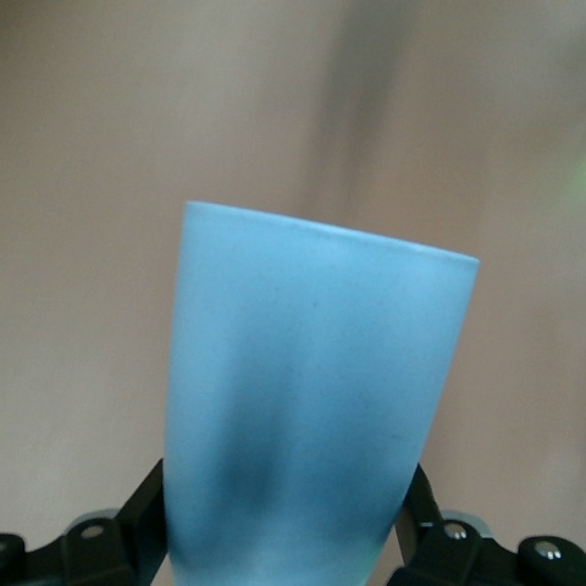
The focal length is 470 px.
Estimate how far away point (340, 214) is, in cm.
57.2
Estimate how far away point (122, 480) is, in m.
0.424
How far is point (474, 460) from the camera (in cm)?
54.1
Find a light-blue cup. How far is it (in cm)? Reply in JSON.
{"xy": [316, 330], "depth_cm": 9.2}
